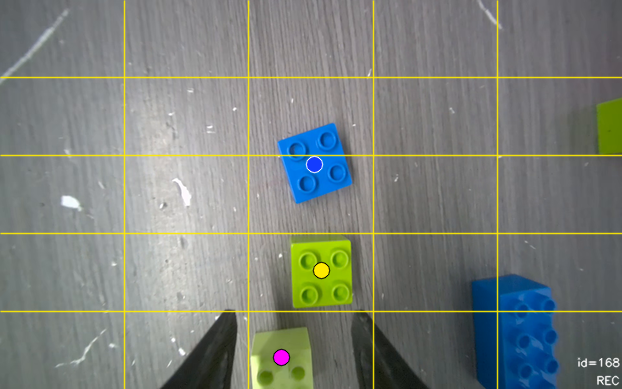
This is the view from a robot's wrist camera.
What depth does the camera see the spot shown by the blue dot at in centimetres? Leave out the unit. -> 11.1
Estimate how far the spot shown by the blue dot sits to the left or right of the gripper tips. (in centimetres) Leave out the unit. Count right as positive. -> 0.6
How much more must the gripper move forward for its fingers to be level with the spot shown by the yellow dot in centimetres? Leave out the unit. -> 2.2
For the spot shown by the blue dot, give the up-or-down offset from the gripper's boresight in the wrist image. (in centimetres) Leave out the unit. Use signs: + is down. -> -5.2
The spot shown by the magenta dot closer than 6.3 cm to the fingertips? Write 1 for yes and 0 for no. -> 1
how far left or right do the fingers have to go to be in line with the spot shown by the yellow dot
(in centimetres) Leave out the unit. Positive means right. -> 0.9
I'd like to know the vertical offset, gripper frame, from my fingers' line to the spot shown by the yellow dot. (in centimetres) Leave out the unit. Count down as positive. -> -0.6
